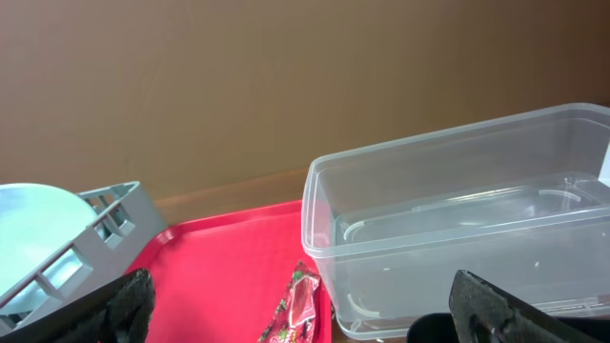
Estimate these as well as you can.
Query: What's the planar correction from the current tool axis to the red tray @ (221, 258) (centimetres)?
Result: 11.4 centimetres left, then 22.0 centimetres down
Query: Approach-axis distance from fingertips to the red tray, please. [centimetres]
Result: 26.8 centimetres
